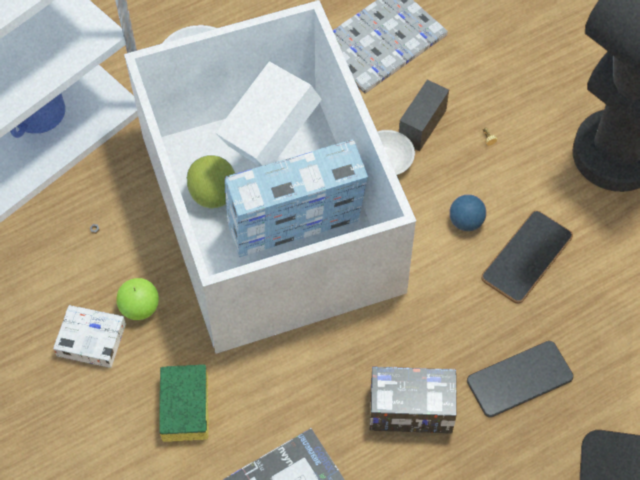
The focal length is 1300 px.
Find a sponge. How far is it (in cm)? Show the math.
Position in the image: (183, 403)
Edge pixels: (183, 365), (183, 440)
Apparent size = 440 - 365 = 75 px
Actual size ≈ 10.7 cm
Depth = focal length * actual size / apparent size = 1300 * 10.7 / 75 = 185.5 cm
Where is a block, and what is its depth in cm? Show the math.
Position in the image: (424, 113)
Edge pixels: (408, 138), (442, 86)
Apparent size = sqrt((442 - 408)^2 + (138 - 86)^2) = 62 px
Actual size ≈ 10.1 cm
Depth = focal length * actual size / apparent size = 1300 * 10.1 / 62 = 211.8 cm
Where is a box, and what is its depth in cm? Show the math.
Position in the image: (413, 400)
Edge pixels: (370, 398), (456, 401)
Apparent size = sqrt((456 - 370)^2 + (401 - 398)^2) = 86 px
Actual size ≈ 11.8 cm
Depth = focal length * actual size / apparent size = 1300 * 11.8 / 86 = 178.4 cm
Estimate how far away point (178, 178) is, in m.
2.05
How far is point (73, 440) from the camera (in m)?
1.85
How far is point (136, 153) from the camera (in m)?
2.08
